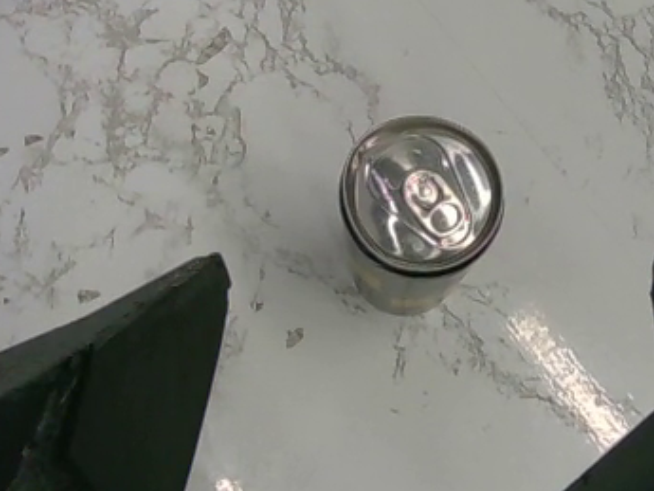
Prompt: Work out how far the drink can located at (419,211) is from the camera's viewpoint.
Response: From the viewpoint of this photo, the drink can located at (419,211) is 24.5 cm away.

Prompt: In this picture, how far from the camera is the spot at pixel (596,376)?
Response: Looking through the camera, the spot at pixel (596,376) is about 37.2 cm away.

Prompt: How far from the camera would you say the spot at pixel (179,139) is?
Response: The estimated depth of the spot at pixel (179,139) from the camera is 40.9 cm.

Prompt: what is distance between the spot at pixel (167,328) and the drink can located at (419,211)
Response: The straight-line distance between the spot at pixel (167,328) and the drink can located at (419,211) is 13.4 cm.

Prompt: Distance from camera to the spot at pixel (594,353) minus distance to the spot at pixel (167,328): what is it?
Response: Along the depth axis, the spot at pixel (594,353) lies beyond the spot at pixel (167,328) by 24.9 cm.

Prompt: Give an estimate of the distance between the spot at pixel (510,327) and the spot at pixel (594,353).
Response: Straight-line distance, the spot at pixel (510,327) to the spot at pixel (594,353): 4.6 cm.

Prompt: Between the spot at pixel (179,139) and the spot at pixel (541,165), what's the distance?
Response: distance from the spot at pixel (179,139) to the spot at pixel (541,165) is roughly 19.7 cm

